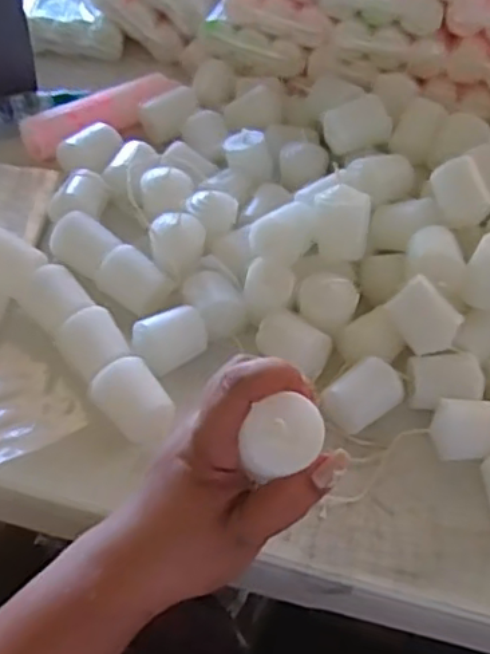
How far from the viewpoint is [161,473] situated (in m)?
0.33

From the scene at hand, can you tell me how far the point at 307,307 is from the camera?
0.51 m

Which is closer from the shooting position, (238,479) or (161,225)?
(238,479)

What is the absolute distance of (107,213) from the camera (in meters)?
0.60

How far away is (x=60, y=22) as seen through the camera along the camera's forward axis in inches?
28.61

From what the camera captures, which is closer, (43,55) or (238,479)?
(238,479)

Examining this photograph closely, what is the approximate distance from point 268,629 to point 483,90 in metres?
0.68

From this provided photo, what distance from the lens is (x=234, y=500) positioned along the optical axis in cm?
31.6

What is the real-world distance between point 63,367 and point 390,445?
216 millimetres

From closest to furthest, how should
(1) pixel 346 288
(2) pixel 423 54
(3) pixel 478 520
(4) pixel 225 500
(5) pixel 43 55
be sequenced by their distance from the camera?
1. (4) pixel 225 500
2. (3) pixel 478 520
3. (1) pixel 346 288
4. (2) pixel 423 54
5. (5) pixel 43 55

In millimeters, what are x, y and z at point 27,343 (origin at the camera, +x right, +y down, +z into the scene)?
(-144, 12, 502)

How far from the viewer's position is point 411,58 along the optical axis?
661 mm

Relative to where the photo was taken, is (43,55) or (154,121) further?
(43,55)

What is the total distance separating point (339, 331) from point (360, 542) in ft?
0.48

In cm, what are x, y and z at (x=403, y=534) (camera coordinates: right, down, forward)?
(9.3, 12.1, 42.8)

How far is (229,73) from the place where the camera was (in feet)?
2.27

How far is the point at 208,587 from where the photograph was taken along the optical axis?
0.33 m

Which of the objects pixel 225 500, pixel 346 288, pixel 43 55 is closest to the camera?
pixel 225 500

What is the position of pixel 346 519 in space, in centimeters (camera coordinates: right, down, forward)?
(6.0, 11.3, 43.1)

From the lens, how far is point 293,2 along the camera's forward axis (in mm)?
672

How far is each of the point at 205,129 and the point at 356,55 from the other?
15.4 cm

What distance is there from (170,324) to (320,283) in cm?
10.4

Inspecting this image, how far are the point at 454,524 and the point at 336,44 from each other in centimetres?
43.6
